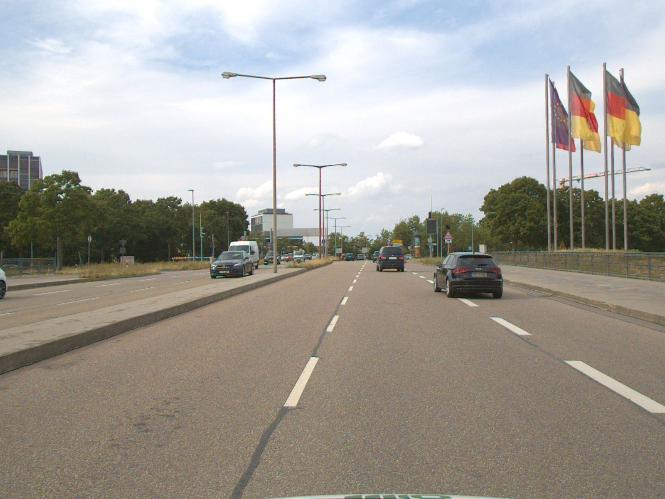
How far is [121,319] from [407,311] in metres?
7.11

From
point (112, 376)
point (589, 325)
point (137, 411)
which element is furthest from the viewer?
point (589, 325)

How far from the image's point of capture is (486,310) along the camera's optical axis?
16.8m

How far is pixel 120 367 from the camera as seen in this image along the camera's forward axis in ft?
27.7

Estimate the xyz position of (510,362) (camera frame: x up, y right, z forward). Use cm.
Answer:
(-145, 240, 895)

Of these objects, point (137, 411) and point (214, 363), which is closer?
point (137, 411)

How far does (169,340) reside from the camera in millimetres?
10824

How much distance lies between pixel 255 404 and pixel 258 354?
10.0 ft

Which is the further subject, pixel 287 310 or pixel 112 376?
pixel 287 310

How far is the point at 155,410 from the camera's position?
6.23 meters

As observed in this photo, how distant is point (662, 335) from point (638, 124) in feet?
216

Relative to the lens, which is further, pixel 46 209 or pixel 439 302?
pixel 46 209

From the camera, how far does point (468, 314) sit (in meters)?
15.8

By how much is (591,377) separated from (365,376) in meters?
2.66

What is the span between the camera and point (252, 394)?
6.86 meters

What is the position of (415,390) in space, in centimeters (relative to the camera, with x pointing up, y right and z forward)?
(-144, 89, 714)

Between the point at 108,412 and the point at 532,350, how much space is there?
6367 mm

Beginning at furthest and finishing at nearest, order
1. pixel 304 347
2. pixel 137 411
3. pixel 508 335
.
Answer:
pixel 508 335 > pixel 304 347 > pixel 137 411

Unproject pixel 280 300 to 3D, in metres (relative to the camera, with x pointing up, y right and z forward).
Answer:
(-1.41, -1.49, 19.49)

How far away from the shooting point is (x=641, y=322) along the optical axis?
46.0 feet

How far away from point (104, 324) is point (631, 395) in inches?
319

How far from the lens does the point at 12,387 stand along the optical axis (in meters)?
7.27

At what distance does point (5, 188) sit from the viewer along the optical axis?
78008 mm
